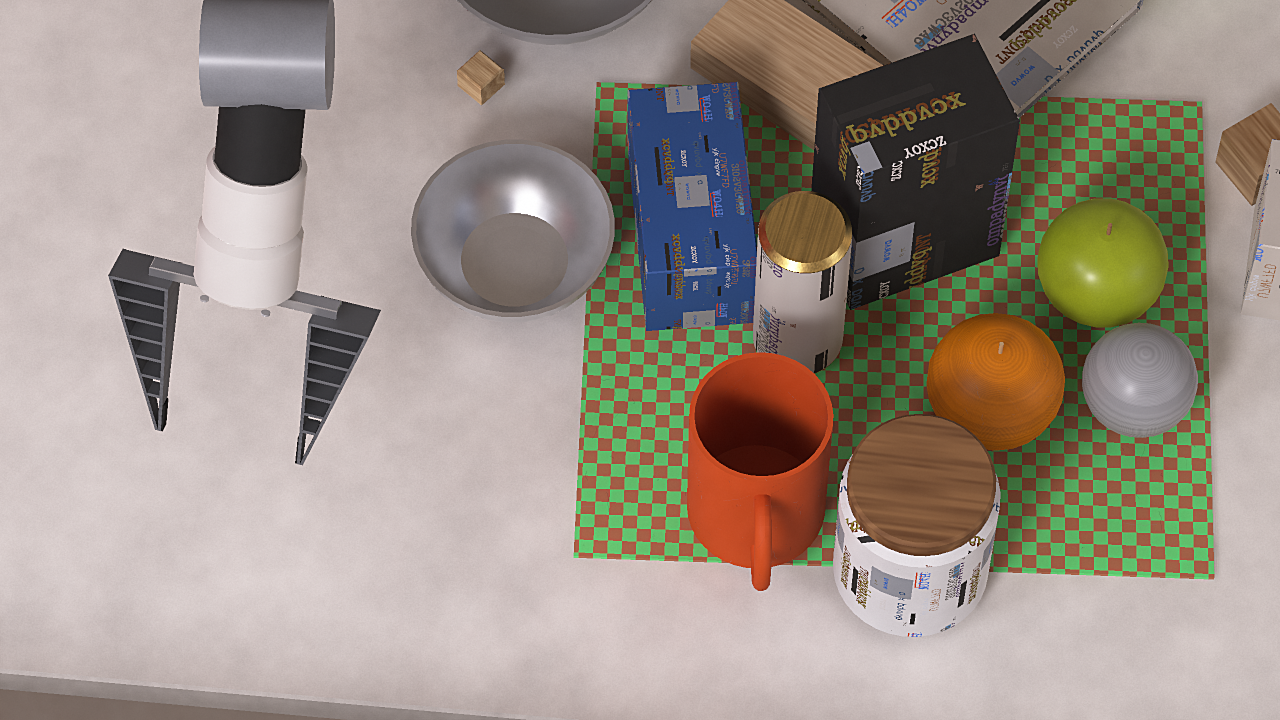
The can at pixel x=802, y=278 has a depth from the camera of 2.48 m.
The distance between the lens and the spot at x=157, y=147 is 2.67 m.
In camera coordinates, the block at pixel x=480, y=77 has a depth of 2.67 m.
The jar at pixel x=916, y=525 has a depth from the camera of 2.41 m.
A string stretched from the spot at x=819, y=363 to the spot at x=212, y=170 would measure 0.43 m.
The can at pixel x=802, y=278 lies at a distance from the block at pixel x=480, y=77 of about 0.29 m.
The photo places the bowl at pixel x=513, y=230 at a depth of 2.63 m.
